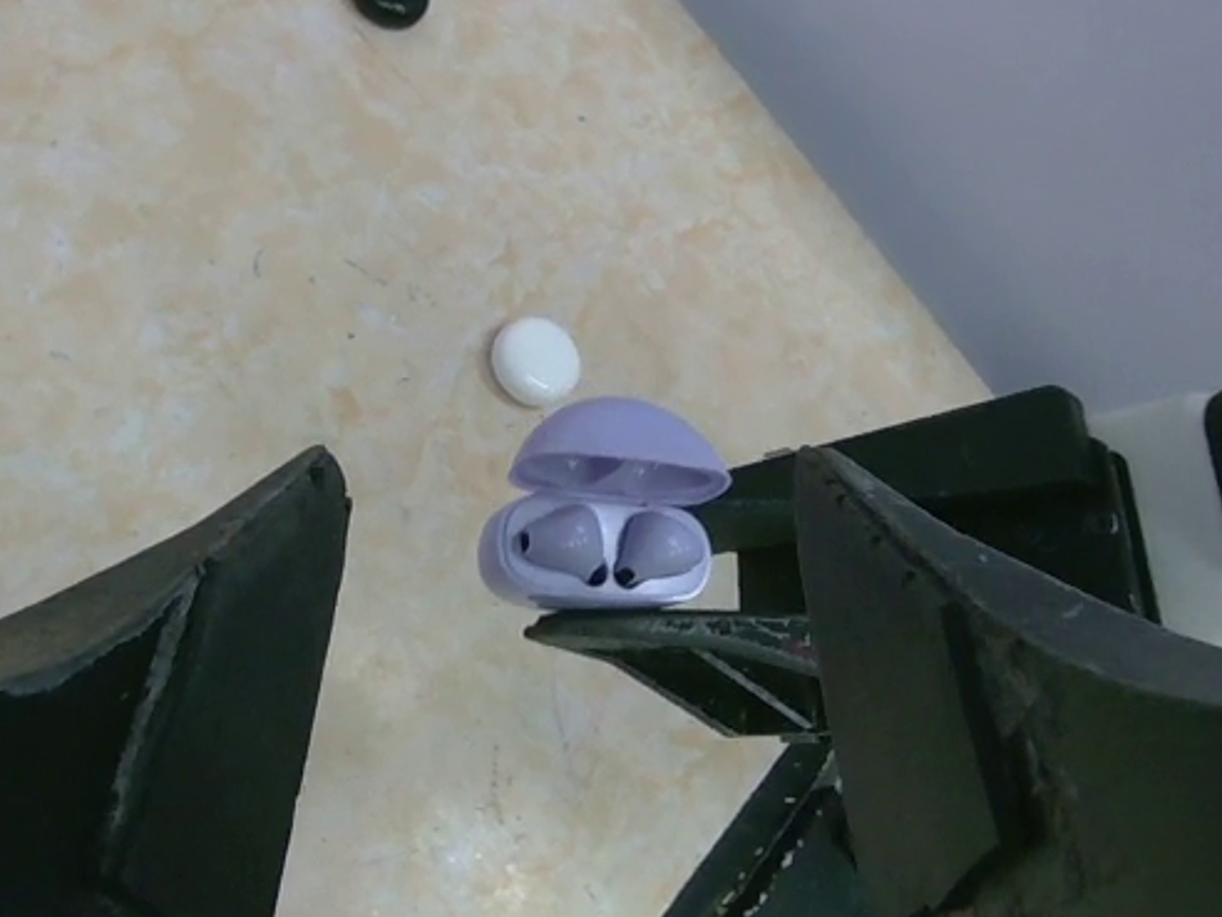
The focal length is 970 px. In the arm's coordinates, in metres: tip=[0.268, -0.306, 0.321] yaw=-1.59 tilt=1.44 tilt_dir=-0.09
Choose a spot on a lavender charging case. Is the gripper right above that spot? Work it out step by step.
Lavender charging case: pixel (622, 458)
Going straight down, the gripper lands at: (241, 759)
Gap right in the image ~ 0.025 m
Gap up in the image ~ 0.020 m
Image right, in the arm's axes = (cos(yaw), sin(yaw)) = (cos(-1.59), sin(-1.59)) = (-0.019, -1.000)
Image up, in the arm's axes = (-sin(yaw), cos(yaw)) = (1.000, -0.019)
Move = gap right * image right + gap up * image up = 0.025 * (-0.019, -1.000) + 0.020 * (1.000, -0.019) = (0.020, -0.025) m
New position = tip + move = (0.268, -0.306) + (0.020, -0.025) = (0.288, -0.331) m
Distance to move = sqrt(0.020**2 + (-0.025)**2) = 0.032 m
Lined up (within 0.02 m)? 0.032 >= 0.02, so no
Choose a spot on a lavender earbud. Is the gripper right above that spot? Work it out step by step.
Lavender earbud: pixel (562, 540)
Going straight down, the gripper lands at: (241, 759)
Gap right in the image ~ 0.019 m
Gap up in the image ~ 0.007 m
Image right, in the arm's axes = (cos(yaw), sin(yaw)) = (cos(-1.59), sin(-1.59)) = (-0.019, -1.000)
Image up, in the arm's axes = (-sin(yaw), cos(yaw)) = (1.000, -0.019)
Move = gap right * image right + gap up * image up = 0.019 * (-0.019, -1.000) + 0.007 * (1.000, -0.019) = (0.007, -0.019) m
New position = tip + move = (0.268, -0.306) + (0.007, -0.019) = (0.275, -0.325) m
Distance to move = sqrt(0.007**2 + (-0.019)**2) = 0.02025 m
Lined up (within 0.02 m)? 0.02025 >= 0.02, so no
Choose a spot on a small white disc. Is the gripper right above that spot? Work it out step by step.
Small white disc: pixel (535, 349)
Going straight down, the gripper lands at: (241, 759)
Gap right in the image ~ 0.112 m
Gap up in the image ~ 0.209 m
Image right, in the arm's axes = (cos(yaw), sin(yaw)) = (cos(-1.59), sin(-1.59)) = (-0.019, -1.000)
Image up, in the arm's axes = (-sin(yaw), cos(yaw)) = (1.000, -0.019)
Move = gap right * image right + gap up * image up = 0.112 * (-0.019, -1.000) + 0.209 * (1.000, -0.019) = (0.207, -0.116) m
New position = tip + move = (0.268, -0.306) + (0.207, -0.116) = (0.475, -0.422) m
Distance to move = sqrt(0.207**2 + (-0.116)**2) = 0.237 m
Lined up (within 0.02 m)? 0.237 >= 0.02, so no
